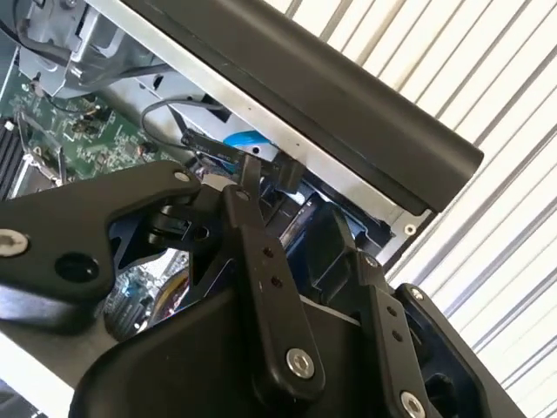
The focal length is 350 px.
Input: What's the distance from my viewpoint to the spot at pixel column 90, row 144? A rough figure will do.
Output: The depth is 37 centimetres.
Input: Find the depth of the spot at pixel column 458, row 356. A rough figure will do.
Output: Roughly 9 centimetres from the viewpoint.
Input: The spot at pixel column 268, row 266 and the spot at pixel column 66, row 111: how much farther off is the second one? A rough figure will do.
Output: Around 28 centimetres deeper.
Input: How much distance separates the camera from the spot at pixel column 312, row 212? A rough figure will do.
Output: Depth: 18 centimetres.
